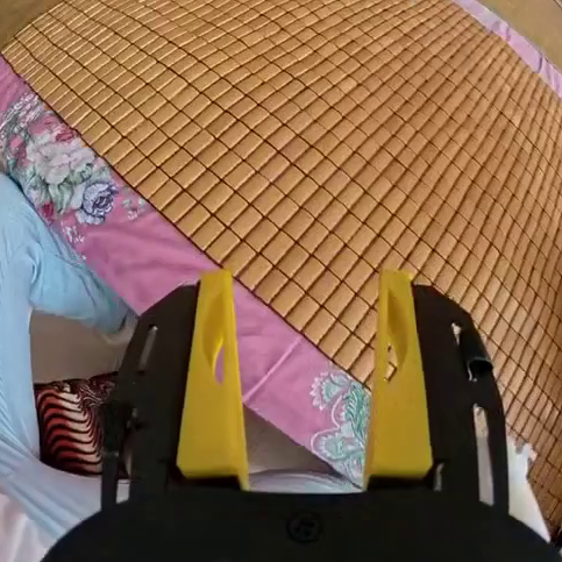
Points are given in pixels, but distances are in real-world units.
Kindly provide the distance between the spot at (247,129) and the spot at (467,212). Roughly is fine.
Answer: About 248 mm.
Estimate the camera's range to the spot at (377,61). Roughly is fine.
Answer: About 338 mm.
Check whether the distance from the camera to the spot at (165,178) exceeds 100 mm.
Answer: Yes.
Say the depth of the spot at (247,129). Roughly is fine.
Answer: About 296 mm.
